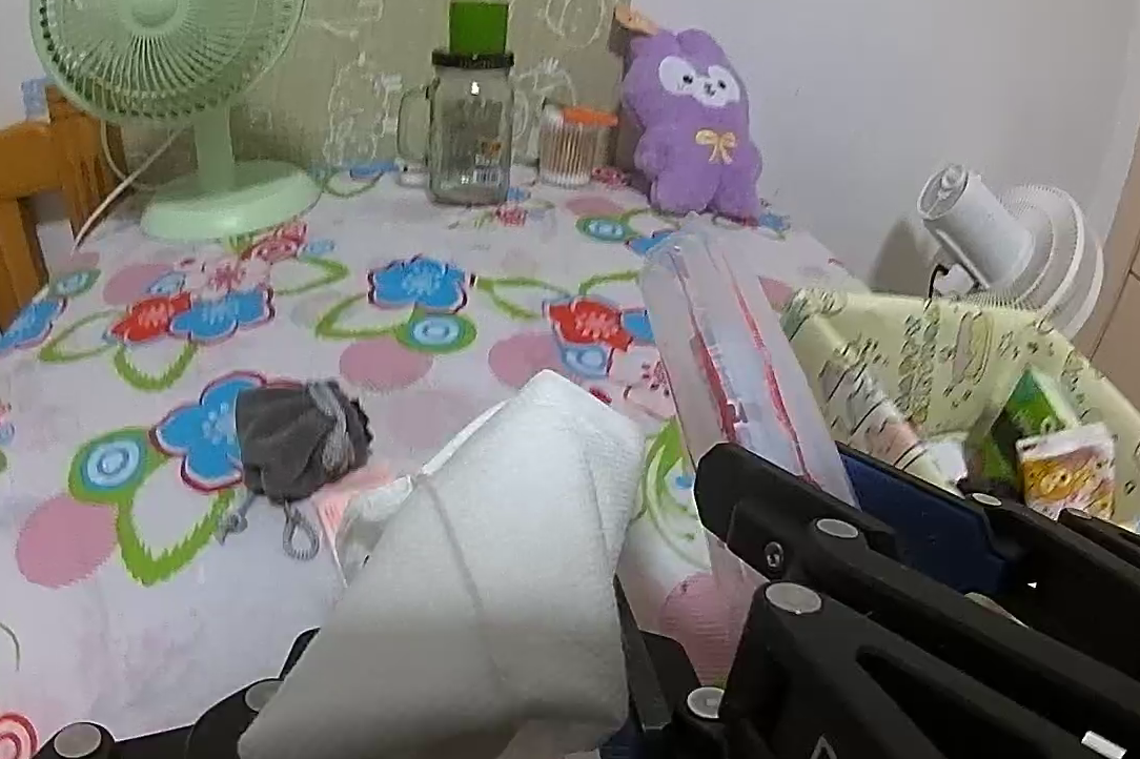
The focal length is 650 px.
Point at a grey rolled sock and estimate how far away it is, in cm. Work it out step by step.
Location: (299, 437)
Endpoints: (288, 553), (307, 383)
Span in pixels = sqrt((307 - 288)^2 + (553 - 383)^2) = 171 px
True span: about 7.4 cm
Depth = focal length * true span / span in pixels = 650 * 7.4 / 171 = 28.1 cm
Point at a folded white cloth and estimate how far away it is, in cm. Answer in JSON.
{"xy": [477, 600], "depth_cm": 7.0}
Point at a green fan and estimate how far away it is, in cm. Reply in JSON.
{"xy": [172, 33], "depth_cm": 35.8}
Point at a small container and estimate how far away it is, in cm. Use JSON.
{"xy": [576, 147], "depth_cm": 60.0}
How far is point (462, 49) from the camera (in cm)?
48.7
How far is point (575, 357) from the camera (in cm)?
37.8
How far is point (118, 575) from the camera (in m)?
0.237
